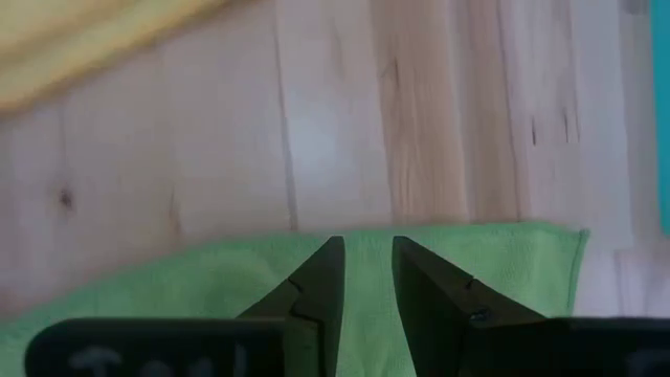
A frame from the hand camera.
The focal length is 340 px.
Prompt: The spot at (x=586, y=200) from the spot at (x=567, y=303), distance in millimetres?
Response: 63 millimetres

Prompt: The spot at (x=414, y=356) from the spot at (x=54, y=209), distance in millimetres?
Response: 124 millimetres

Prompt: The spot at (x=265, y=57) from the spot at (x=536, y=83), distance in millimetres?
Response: 152 millimetres

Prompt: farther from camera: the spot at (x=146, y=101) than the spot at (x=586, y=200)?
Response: no

